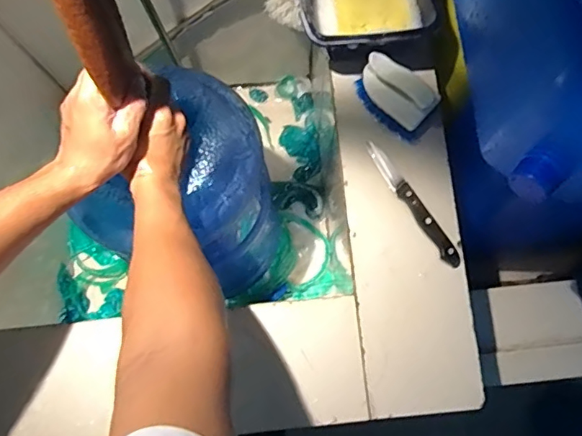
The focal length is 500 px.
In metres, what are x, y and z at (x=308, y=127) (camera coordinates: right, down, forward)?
(0.037, -0.185, 1.026)

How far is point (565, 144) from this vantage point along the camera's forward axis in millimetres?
418

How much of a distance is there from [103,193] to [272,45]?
57.4cm

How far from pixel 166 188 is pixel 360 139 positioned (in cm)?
25.0

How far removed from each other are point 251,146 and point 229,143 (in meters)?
0.029

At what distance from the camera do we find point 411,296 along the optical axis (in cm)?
58.7

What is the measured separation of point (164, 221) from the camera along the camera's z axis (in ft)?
1.561

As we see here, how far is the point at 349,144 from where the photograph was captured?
62.6 cm

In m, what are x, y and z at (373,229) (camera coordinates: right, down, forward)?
(0.101, 0.014, 0.608)

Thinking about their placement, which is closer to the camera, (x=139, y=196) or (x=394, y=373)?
(x=139, y=196)

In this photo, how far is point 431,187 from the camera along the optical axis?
0.609 m

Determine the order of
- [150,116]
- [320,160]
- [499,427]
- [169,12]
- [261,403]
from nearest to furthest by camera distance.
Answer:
1. [150,116]
2. [261,403]
3. [169,12]
4. [320,160]
5. [499,427]

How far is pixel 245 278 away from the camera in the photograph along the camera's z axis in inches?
34.96

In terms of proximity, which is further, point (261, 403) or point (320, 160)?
point (320, 160)

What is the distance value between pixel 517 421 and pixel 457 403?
873mm

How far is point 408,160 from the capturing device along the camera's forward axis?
2.036ft

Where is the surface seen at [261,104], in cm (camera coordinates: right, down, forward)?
(-6.0, -23.6, 104.7)

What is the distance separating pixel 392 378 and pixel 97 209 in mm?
395

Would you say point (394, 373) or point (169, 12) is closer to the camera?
point (394, 373)

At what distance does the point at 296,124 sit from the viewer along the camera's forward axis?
1.034 m

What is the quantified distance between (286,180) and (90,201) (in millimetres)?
479

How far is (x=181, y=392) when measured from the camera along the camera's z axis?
31.0 centimetres

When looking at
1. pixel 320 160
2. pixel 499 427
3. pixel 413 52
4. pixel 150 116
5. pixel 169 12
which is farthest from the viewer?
pixel 499 427
